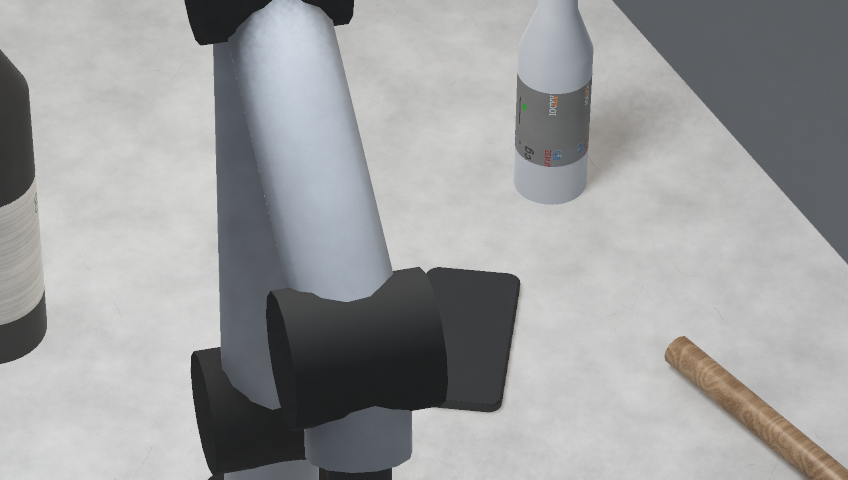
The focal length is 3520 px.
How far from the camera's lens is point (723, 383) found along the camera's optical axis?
267.4cm

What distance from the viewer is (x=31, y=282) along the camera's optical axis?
268.9 centimetres

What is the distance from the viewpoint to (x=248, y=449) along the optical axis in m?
2.447

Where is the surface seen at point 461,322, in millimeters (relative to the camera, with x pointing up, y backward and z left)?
(-64, -2747, -29)

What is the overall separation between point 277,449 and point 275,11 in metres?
0.398

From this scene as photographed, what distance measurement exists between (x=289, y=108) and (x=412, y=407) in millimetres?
201

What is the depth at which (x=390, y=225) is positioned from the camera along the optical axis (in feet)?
9.342

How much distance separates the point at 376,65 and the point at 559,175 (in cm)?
23.8

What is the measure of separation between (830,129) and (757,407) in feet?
5.423

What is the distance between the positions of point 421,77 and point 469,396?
15.98 inches

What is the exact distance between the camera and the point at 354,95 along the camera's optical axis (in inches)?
117.13

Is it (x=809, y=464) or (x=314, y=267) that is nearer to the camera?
(x=314, y=267)

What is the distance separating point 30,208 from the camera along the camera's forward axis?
264.8cm

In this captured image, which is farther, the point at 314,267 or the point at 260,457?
the point at 260,457

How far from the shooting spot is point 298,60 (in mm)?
2180

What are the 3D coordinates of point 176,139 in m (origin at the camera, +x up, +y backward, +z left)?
(0.084, -2.928, 0.206)

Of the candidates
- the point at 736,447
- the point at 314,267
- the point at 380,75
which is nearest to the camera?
the point at 314,267

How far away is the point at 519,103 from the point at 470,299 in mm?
171

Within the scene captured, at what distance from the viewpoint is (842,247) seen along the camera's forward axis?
4.101 meters

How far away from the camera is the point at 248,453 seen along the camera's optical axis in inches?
96.49

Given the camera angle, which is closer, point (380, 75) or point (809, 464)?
point (809, 464)

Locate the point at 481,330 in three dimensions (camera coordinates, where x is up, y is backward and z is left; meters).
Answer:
(-0.070, -2.740, -0.045)

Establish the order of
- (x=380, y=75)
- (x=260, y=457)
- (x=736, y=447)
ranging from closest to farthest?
(x=260, y=457)
(x=736, y=447)
(x=380, y=75)
